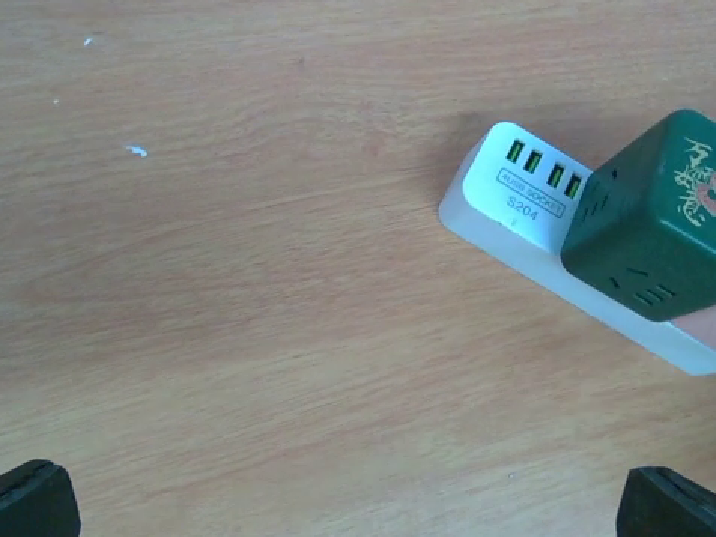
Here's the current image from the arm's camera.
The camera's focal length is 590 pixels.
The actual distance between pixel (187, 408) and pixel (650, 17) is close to 34 centimetres.
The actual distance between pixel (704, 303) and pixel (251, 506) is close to 20 centimetres.
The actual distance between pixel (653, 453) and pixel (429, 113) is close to 20 centimetres.
